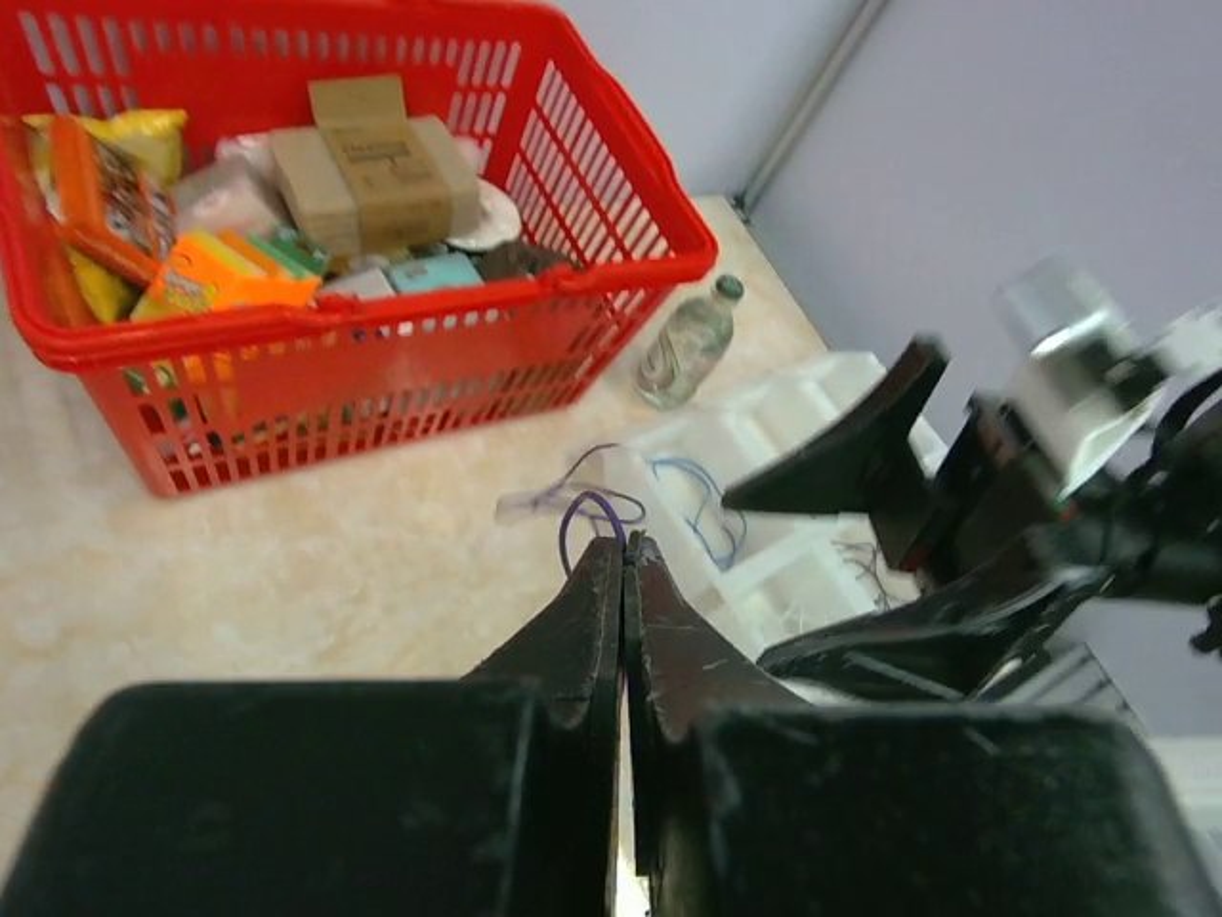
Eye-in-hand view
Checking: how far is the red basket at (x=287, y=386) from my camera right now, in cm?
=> 49.0 cm
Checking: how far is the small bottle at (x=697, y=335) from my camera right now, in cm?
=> 70.7 cm
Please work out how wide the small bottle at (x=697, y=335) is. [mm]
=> 59 mm
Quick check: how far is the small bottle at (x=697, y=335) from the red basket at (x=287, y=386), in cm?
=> 37.1 cm
